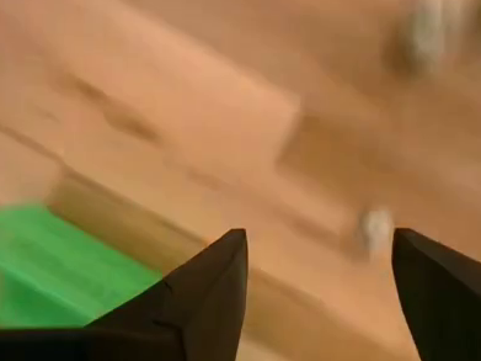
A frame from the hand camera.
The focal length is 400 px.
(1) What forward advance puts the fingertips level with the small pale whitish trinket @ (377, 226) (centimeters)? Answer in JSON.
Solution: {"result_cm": 7}
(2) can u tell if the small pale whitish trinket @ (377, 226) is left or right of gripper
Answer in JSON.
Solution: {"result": "right"}
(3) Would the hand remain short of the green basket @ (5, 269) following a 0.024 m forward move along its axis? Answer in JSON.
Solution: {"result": true}
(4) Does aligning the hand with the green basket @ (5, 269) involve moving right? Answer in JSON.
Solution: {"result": false}
